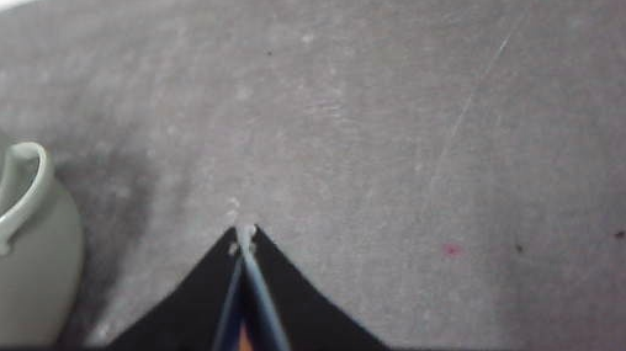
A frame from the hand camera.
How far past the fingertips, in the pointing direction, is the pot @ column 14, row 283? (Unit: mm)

167 mm

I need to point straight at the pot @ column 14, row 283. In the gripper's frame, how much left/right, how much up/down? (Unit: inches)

5.5 in to the left; 5.3 in down

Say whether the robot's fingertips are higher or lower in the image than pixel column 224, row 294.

higher

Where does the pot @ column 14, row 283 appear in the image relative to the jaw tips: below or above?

below

